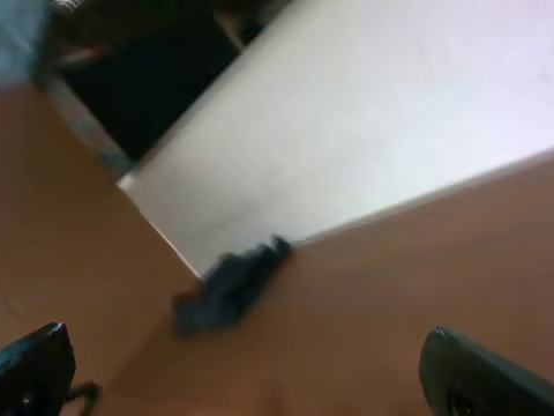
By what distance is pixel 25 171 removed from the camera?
0.914 meters

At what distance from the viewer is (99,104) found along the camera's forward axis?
94.1 centimetres

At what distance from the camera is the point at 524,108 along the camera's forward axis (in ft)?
1.727

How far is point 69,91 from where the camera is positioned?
0.968 meters

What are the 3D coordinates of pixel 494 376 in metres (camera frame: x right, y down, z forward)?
(0.040, 0.031, 0.072)

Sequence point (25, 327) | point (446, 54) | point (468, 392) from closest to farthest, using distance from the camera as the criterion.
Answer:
point (468, 392)
point (446, 54)
point (25, 327)

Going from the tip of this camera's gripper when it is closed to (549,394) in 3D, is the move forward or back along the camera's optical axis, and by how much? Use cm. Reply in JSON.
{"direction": "back", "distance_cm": 3.0}

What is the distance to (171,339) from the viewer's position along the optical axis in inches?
34.50

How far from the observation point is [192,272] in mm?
1189

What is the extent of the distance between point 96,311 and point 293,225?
1.852 ft

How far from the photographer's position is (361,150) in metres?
0.675

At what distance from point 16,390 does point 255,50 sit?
2.219ft

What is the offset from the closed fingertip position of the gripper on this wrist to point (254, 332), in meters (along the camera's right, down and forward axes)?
(-0.033, 0.182, 0.558)

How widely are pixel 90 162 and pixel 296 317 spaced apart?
80.0 cm

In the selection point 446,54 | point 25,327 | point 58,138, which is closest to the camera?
point 446,54

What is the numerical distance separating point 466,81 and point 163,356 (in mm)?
775

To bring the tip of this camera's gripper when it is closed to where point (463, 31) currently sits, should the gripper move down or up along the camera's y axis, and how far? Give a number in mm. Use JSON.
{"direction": "up", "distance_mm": 267}

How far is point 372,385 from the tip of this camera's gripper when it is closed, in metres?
0.349

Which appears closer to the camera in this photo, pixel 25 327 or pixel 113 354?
pixel 25 327

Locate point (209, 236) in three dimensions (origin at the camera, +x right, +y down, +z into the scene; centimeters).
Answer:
(-19.1, 8.0, 104.3)

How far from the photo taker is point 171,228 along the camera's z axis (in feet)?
3.664

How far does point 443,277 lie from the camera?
1.531 feet

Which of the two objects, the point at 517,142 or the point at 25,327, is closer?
the point at 517,142

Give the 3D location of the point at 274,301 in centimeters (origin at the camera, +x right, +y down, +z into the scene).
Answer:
(-0.7, 17.4, 70.5)

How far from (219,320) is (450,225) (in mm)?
464

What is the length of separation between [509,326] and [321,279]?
13.15 inches

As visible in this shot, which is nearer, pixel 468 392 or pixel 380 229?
pixel 468 392
